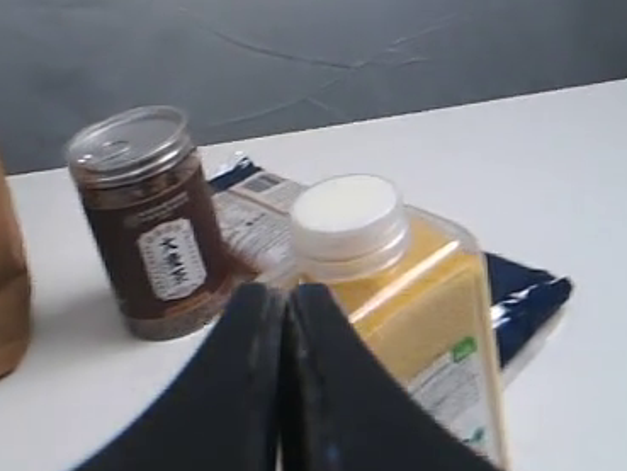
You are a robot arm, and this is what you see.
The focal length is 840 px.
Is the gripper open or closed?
Closed, or very nearly so
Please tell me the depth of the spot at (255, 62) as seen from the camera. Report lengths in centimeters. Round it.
87 centimeters from the camera.
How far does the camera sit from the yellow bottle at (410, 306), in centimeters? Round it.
29 centimeters, roughly.
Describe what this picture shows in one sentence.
A dark gripper is in front of a white table holding a clear container of yellow contents with a white lid, a dark brown jar with a clear lid, a dark blue package lying flat, and part of a brown object at the left edge.
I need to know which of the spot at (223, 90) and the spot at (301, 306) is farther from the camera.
The farther one is the spot at (223, 90).
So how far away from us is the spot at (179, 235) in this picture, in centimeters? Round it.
I'd say 48 centimeters.
